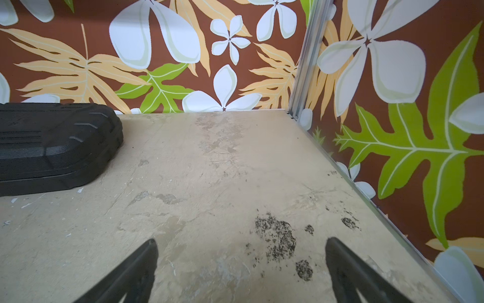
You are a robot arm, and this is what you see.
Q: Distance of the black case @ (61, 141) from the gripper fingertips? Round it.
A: 27 cm
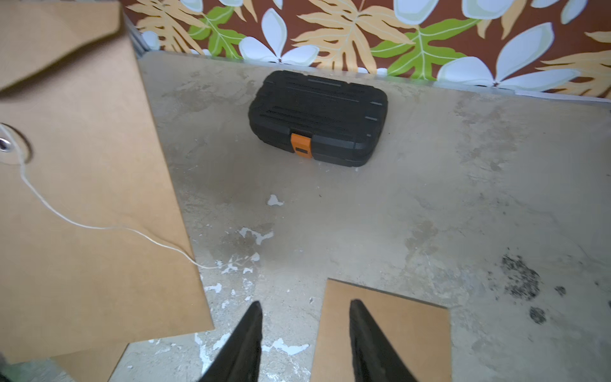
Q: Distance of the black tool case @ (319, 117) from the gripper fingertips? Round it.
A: 34 cm
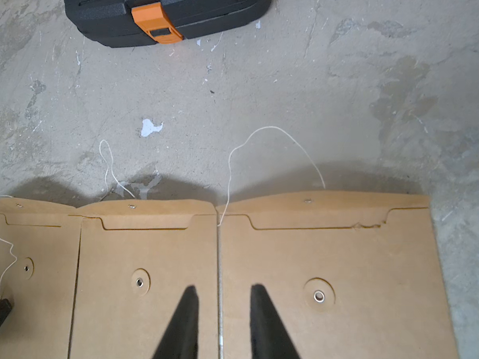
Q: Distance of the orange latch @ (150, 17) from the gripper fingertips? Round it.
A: 27 cm
